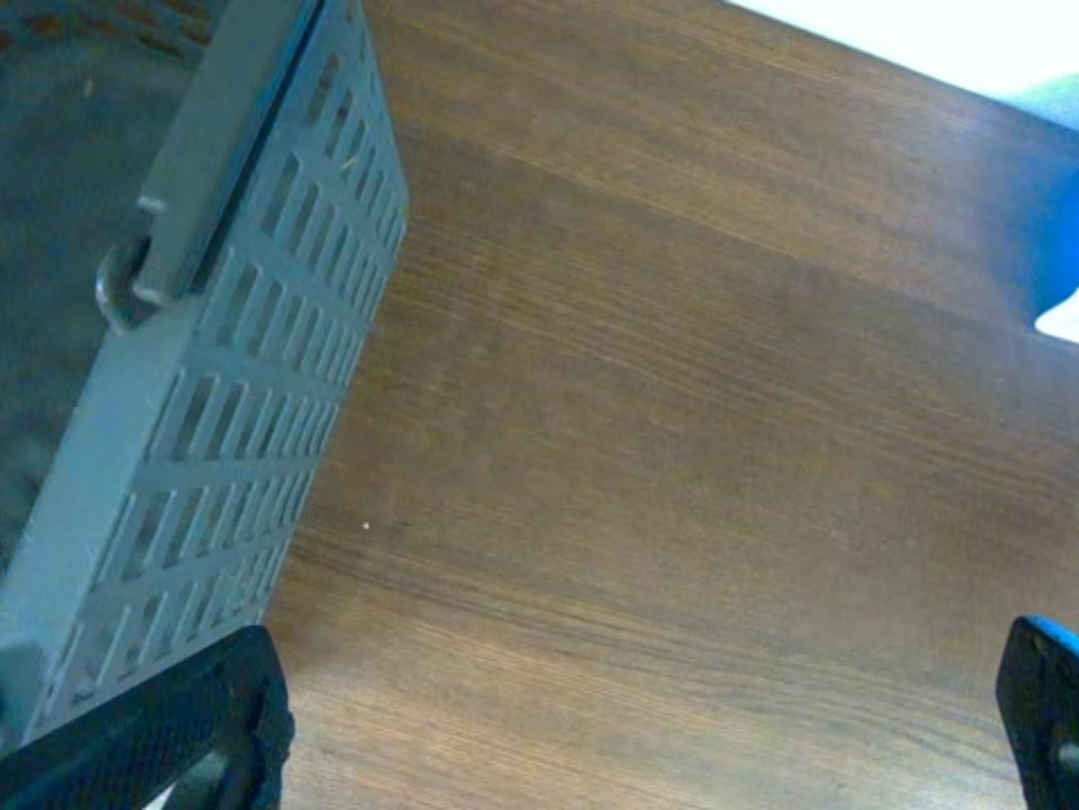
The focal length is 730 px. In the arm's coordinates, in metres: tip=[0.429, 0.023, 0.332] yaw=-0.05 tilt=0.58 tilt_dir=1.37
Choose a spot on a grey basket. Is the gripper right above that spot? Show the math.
Grey basket: pixel (129, 439)
Where the gripper would land: (588, 527)
Offset right in the image: about -0.110 m
Offset up in the image: about 0.032 m
Image right, in the arm's axes = (cos(yaw), sin(yaw)) = (cos(-0.05), sin(-0.05)) = (0.999, -0.050)
Image up, in the arm's axes = (-sin(yaw), cos(yaw)) = (0.050, 0.999)
Move = offset right * image right + offset up * image up = -0.110 * (0.999, -0.050) + 0.032 * (0.050, 0.999) = (-0.108, 0.037) m
Target = tip + move = (0.429, 0.023) + (-0.108, 0.037) = (0.321, 0.060) m
Length of the move = sqrt((-0.108)^2 + 0.037^2) = 0.114 m
Lined up (within 0.02 m)? 0.114 >= 0.02, so no
